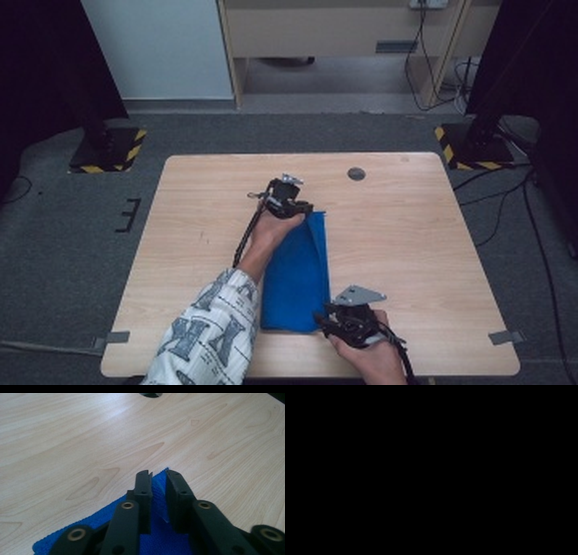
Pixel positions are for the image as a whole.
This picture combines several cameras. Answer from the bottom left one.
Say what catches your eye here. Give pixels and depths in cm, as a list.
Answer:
- towel [101, 517]: 11.3 cm

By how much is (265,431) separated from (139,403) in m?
0.223

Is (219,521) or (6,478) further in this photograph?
(6,478)

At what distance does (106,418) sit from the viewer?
19.9cm

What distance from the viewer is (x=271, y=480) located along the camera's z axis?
0.197 meters

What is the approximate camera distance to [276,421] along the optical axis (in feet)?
0.898

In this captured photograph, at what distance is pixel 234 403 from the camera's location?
27.9cm

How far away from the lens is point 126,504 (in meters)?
0.072

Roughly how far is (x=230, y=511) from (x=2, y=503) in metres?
0.225

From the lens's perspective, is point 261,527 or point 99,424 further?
point 99,424

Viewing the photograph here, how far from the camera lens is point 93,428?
7.36 inches

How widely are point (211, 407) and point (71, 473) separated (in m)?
0.254

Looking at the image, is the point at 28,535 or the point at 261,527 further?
the point at 28,535

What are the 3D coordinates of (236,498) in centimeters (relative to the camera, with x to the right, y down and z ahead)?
(11.2, 2.9, 17.3)

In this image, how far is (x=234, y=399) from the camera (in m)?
0.287

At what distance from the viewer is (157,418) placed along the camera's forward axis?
0.716 ft

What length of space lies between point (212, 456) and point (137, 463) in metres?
0.106

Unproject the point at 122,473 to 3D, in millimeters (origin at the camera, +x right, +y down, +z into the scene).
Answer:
(-22, 0, 162)
